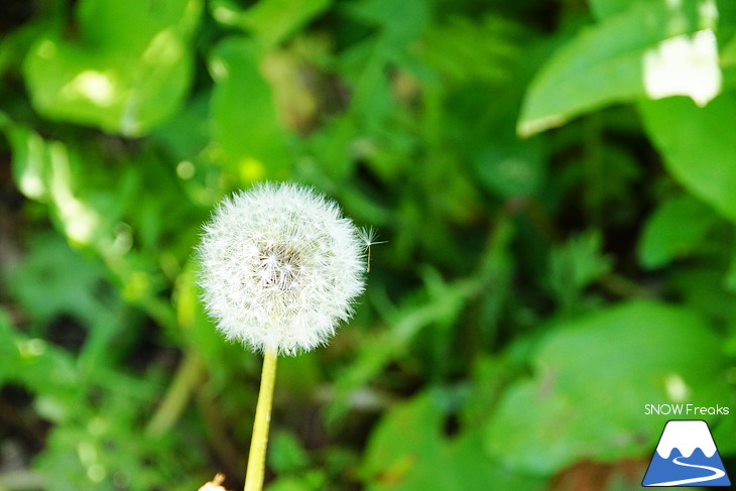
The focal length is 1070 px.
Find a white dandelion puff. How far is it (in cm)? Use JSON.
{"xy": [280, 268], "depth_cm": 25.9}
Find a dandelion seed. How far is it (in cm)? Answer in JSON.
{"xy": [368, 243], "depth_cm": 27.9}
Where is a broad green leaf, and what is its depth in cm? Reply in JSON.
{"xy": [607, 386], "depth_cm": 38.6}
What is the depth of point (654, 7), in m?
0.344
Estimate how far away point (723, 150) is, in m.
0.365
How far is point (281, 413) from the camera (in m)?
0.447
